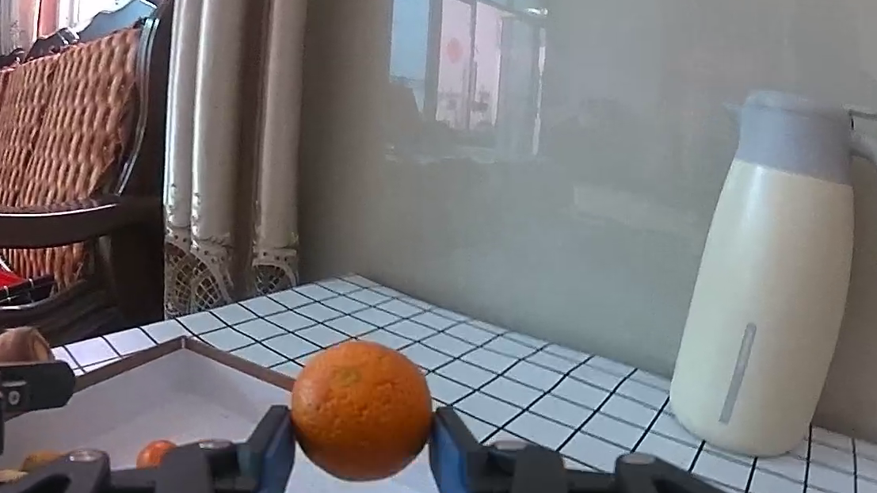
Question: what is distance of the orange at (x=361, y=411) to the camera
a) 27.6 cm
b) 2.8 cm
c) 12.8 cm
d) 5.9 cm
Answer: c

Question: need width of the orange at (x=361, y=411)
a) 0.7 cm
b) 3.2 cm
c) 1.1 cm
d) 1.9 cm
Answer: b

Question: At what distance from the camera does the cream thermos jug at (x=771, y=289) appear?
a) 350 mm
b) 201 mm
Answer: a

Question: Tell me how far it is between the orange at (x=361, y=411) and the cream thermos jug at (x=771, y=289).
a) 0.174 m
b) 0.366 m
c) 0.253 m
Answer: b

